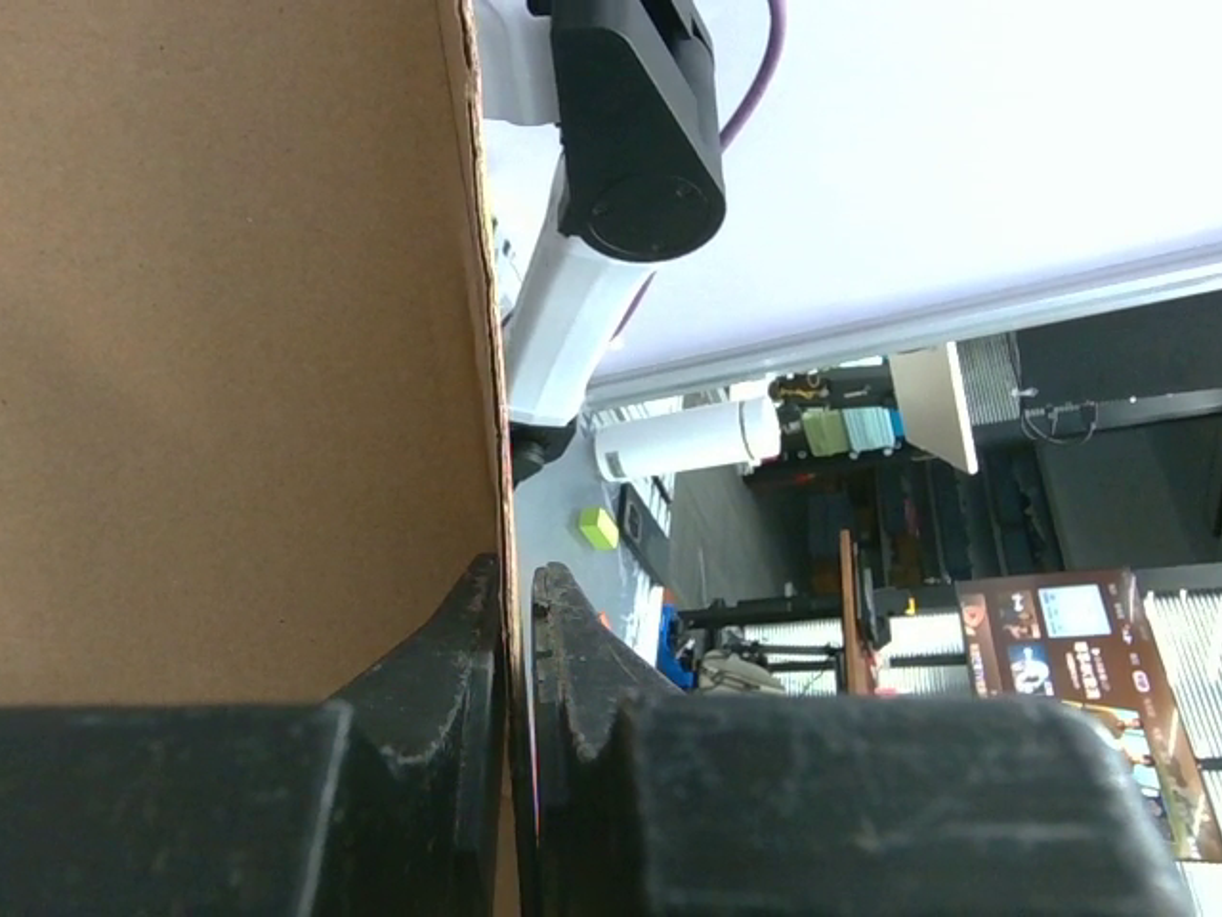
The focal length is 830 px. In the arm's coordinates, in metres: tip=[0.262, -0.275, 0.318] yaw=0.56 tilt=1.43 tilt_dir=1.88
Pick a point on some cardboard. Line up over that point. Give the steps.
Cardboard: pixel (109, 381)
Spot straight below the gripper: (318, 594)
Offset right in the image ≈ -0.034 m
Offset up in the image ≈ 0.044 m
Image right, in the arm's axes = (cos(yaw), sin(yaw)) = (cos(0.56), sin(0.56)) = (0.847, 0.531)
Image up, in the arm's axes = (-sin(yaw), cos(yaw)) = (-0.531, 0.847)
Move = offset right * image right + offset up * image up = -0.034 * (0.847, 0.531) + 0.044 * (-0.531, 0.847) = (-0.052, 0.019) m
Goal = tip + move = (0.262, -0.275) + (-0.052, 0.019) = (0.210, -0.256) m
Distance to move = sqrt((-0.052)^2 + 0.019^2) = 0.055 m
Already lined up (within 0.02 m)? 0.055 >= 0.02, so no
